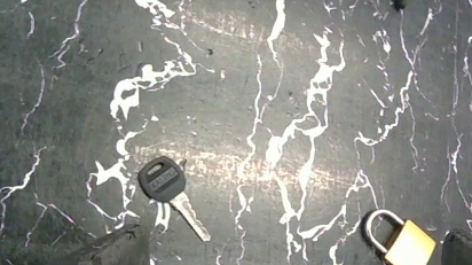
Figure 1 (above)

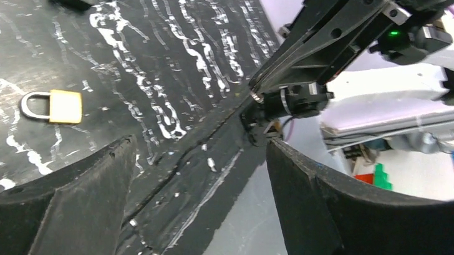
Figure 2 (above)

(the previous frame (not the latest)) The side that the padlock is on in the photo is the right.
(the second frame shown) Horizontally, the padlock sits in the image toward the left.
